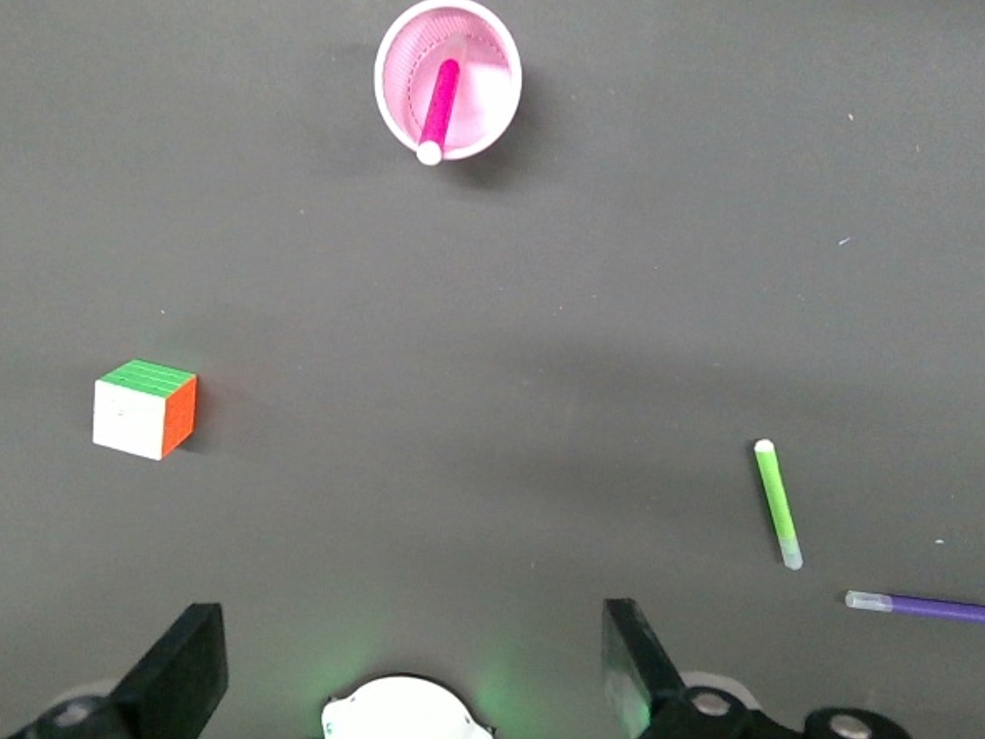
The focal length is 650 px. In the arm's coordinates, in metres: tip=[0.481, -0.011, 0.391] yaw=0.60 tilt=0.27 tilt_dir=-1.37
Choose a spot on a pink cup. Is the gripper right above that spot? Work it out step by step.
Pink cup: pixel (442, 29)
Where the gripper would land: (493, 317)
Error right in the picture ≈ -0.028 m
Error up in the picture ≈ 0.203 m
Picture right, in the arm's axes = (cos(yaw), sin(yaw)) = (cos(0.60), sin(0.60)) = (0.825, 0.565)
Picture up, in the arm's axes = (-sin(yaw), cos(yaw)) = (-0.565, 0.825)
Move = error right × picture right + error up × picture up = -0.028 × (0.825, 0.565) + 0.203 × (-0.565, 0.825) = (-0.138, 0.152) m
Goal = tip + move = (0.481, -0.011) + (-0.138, 0.152) = (0.343, 0.141) m
Length of the move = √((-0.138)² + 0.152²) = 0.205 m
Lined up (within 0.02 m)? 0.205 ≥ 0.02, so no
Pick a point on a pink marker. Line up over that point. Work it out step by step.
Pink marker: pixel (439, 117)
Where the gripper would land: (493, 317)
Error right in the picture ≈ -0.026 m
Error up in the picture ≈ 0.146 m
Picture right, in the arm's axes = (cos(yaw), sin(yaw)) = (cos(0.60), sin(0.60)) = (0.825, 0.565)
Picture up, in the arm's axes = (-sin(yaw), cos(yaw)) = (-0.565, 0.825)
Move = error right × picture right + error up × picture up = -0.026 × (0.825, 0.565) + 0.146 × (-0.565, 0.825) = (-0.104, 0.106) m
Goal = tip + move = (0.481, -0.011) + (-0.104, 0.106) = (0.377, 0.095) m
Length of the move = √((-0.104)² + 0.106²) = 0.148 m
Lined up before the move (within 0.02 m)? 0.148 ≥ 0.02, so no
